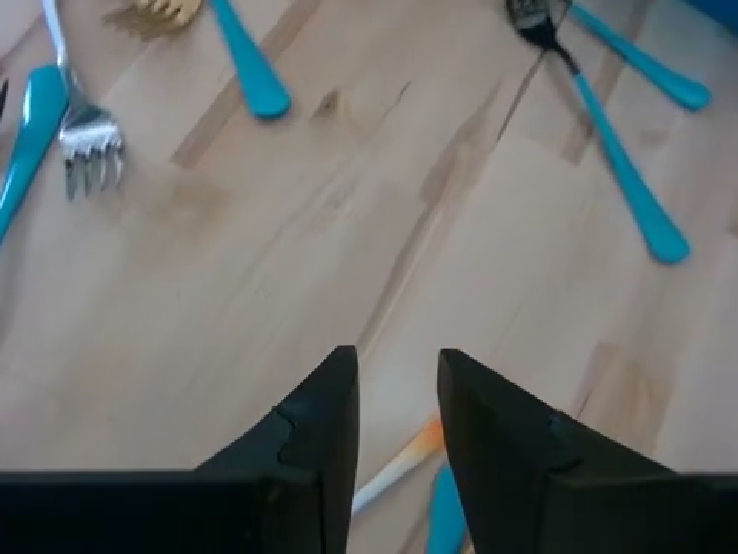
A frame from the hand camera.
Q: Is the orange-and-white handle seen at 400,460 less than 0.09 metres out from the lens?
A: No.
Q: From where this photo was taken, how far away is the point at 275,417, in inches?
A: 2.8
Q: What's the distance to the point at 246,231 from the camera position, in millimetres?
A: 227
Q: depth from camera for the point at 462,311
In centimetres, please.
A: 23.4
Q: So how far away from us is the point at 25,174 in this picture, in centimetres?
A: 21.5
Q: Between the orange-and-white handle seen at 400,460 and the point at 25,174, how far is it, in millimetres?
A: 207
